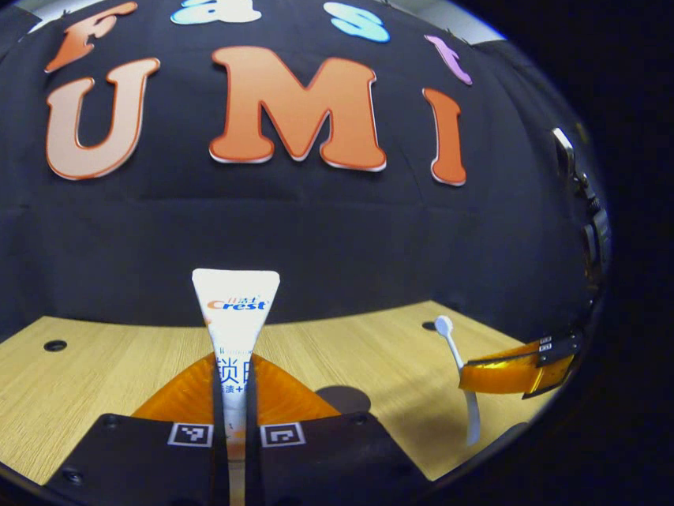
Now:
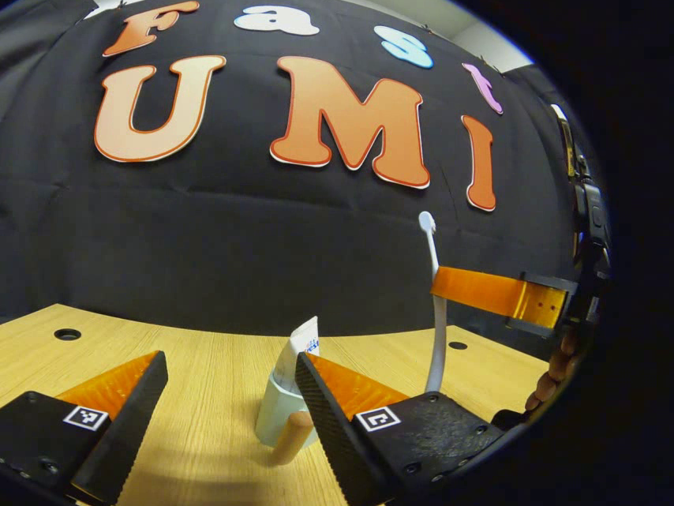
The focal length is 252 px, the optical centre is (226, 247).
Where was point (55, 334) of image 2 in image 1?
[45, 347]
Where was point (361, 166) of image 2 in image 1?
[307, 155]
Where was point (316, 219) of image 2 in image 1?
[265, 214]
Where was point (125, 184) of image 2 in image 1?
[81, 199]
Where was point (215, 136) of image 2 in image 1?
[157, 142]
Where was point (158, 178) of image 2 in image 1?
[110, 190]
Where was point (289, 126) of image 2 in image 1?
[227, 123]
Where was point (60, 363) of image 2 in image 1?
[51, 373]
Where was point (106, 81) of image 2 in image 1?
[49, 99]
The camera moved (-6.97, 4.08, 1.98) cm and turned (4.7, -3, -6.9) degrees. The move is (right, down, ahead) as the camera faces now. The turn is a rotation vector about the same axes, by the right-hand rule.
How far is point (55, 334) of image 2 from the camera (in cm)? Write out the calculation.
Same point in image 1: (45, 347)
Lens distortion: too large to triangulate
Depth ≈ 43.2 cm
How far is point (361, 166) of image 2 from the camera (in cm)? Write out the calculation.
Same point in image 1: (307, 155)
Lens distortion: too large to triangulate
Depth ≈ 46.5 cm
